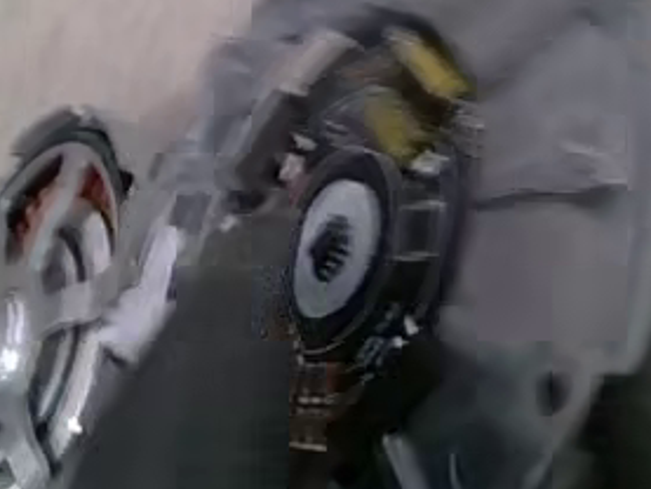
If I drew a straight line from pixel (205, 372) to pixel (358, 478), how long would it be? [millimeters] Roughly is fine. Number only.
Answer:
28
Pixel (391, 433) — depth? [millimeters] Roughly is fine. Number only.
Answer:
92
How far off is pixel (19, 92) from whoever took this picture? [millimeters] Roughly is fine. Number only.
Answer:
308
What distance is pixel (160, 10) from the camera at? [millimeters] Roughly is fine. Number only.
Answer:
238
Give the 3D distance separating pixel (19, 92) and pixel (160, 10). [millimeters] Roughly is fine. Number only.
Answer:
92
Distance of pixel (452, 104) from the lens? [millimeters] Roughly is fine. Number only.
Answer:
102
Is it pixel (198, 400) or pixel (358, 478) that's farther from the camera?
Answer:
pixel (358, 478)
